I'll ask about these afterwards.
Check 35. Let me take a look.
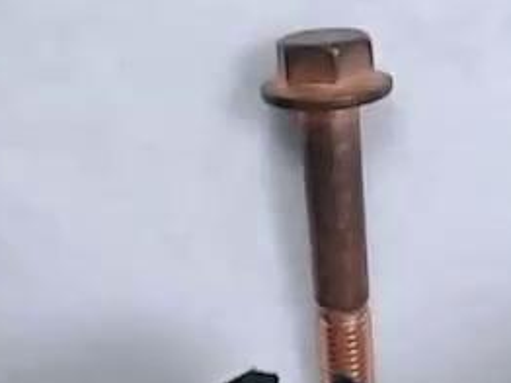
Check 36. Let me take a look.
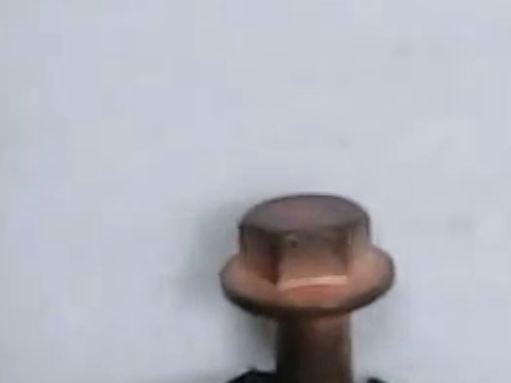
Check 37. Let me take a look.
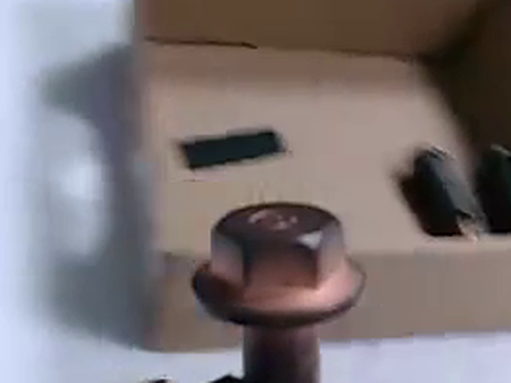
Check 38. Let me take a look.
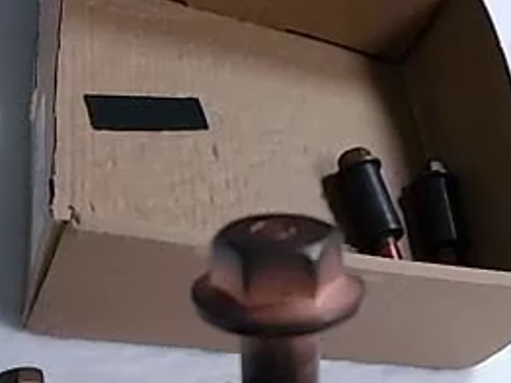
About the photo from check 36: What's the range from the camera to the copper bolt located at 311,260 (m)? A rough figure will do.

0.11

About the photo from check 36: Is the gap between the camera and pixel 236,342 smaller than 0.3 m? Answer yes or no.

yes

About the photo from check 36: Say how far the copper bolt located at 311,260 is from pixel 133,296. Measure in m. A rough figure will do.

0.03

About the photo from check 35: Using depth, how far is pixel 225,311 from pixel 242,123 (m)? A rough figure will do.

0.04

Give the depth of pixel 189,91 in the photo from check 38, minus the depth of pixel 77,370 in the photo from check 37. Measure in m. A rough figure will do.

0.07

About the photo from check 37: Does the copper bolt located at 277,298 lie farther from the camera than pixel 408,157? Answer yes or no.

no

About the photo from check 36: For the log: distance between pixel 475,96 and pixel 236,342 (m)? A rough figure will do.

0.05

